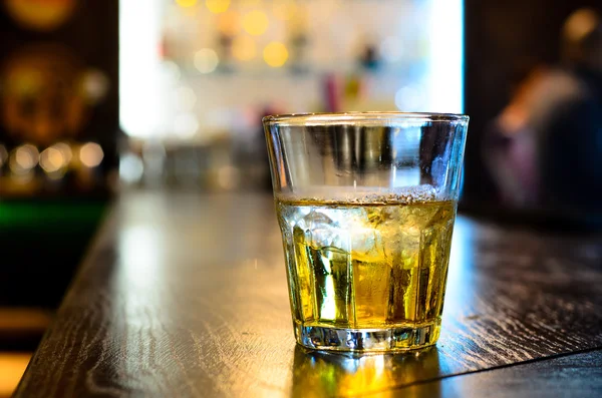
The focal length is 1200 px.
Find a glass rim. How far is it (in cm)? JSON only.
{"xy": [358, 117], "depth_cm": 48.4}
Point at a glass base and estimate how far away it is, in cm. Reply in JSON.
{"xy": [368, 338], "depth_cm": 48.2}
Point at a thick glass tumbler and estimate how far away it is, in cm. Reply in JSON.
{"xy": [365, 223], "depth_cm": 49.6}
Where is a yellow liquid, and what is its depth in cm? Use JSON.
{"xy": [367, 262], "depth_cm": 49.5}
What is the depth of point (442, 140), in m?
0.49
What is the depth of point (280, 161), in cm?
51.0
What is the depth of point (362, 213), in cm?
49.7
